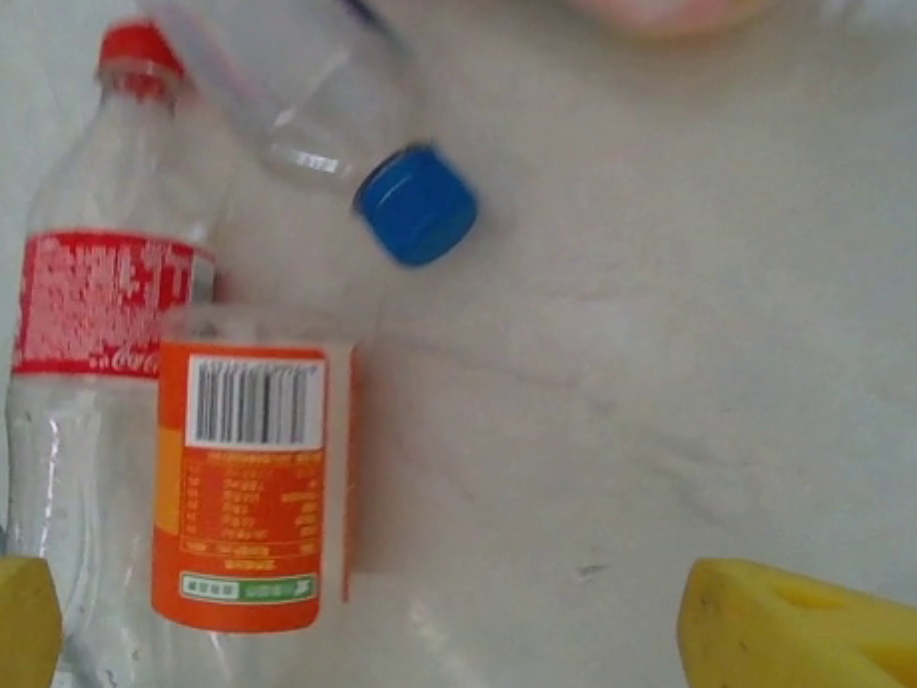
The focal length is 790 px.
With the blue-capped bottle at [280, 42] as the goal, is the required motion of the Coca-Cola bottle at [120, 224] to the left or to the right in the image?
Right
In screen terms, is the blue-capped bottle at [280, 42] up or down from the Coca-Cola bottle at [120, 224]?
Up
